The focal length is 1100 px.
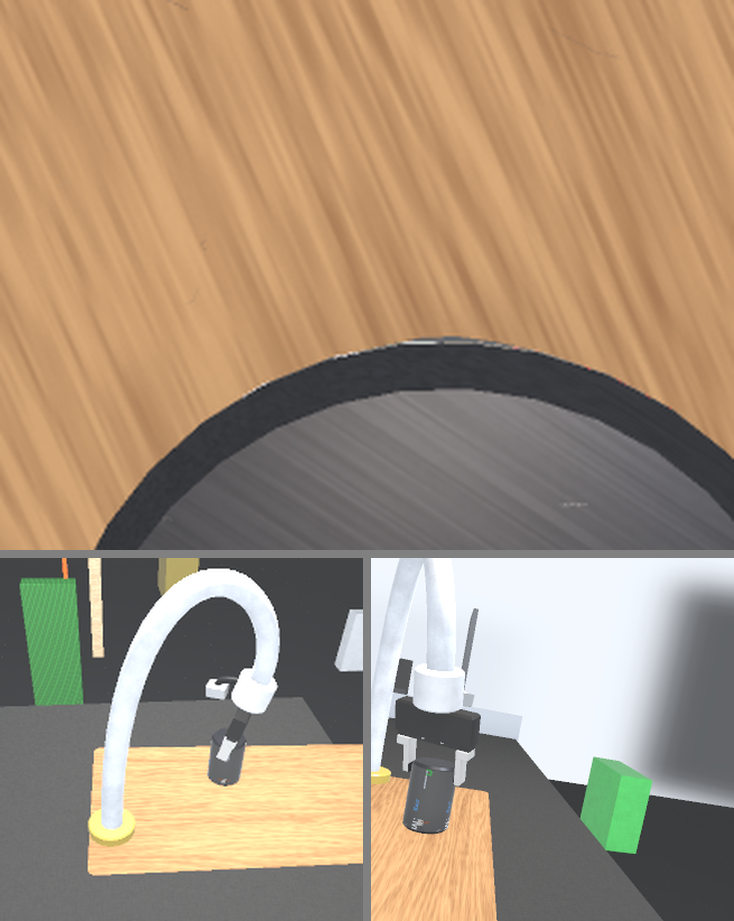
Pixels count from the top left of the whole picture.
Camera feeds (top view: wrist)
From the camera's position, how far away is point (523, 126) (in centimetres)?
20.5

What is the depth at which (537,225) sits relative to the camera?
204 millimetres

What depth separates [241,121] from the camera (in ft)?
0.685

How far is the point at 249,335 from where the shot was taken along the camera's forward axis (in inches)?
8.14

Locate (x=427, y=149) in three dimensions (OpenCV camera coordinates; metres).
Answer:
(0.011, -0.023, 0.206)

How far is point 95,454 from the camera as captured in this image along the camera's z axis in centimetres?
20.8

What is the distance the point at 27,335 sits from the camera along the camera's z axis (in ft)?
0.688

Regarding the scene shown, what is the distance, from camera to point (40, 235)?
0.211m

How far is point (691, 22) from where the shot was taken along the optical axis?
8.02 inches

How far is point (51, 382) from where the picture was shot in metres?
0.209
